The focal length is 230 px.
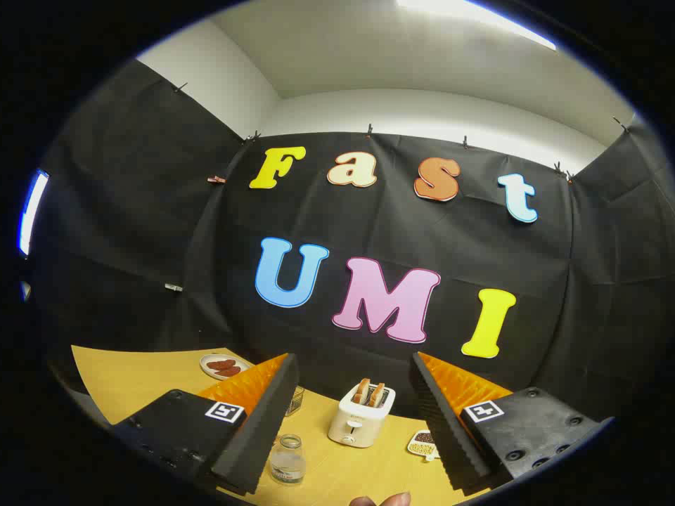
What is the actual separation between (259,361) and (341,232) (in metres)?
0.72

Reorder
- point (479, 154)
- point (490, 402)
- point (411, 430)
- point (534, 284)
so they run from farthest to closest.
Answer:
point (479, 154), point (534, 284), point (411, 430), point (490, 402)

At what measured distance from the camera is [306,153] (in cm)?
111.4

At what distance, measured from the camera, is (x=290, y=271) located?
916mm

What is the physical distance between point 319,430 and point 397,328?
462 millimetres

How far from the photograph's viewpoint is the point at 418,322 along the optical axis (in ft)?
2.31

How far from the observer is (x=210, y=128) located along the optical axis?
107.5 cm

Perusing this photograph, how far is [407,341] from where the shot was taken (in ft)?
2.29

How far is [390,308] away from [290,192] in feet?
2.45

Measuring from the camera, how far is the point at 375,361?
70.6cm

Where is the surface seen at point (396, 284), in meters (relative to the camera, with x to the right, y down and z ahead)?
(0.201, 0.123, 0.768)

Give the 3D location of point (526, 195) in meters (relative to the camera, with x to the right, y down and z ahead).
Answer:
(0.794, -0.301, 0.709)

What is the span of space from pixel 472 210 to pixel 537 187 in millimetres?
410

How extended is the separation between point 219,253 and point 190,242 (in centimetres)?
21.8

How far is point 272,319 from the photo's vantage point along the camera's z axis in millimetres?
880

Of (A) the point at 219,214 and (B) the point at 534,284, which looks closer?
(B) the point at 534,284

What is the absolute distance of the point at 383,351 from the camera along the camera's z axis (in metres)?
0.71

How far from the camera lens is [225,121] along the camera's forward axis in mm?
1203

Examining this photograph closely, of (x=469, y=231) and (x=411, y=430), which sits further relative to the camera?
(x=469, y=231)

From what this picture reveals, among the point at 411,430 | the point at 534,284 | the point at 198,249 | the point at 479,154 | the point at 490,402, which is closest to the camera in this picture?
the point at 490,402

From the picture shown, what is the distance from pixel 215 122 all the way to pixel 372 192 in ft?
3.85

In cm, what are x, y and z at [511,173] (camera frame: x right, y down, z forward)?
(76.6, -42.4, 75.7)
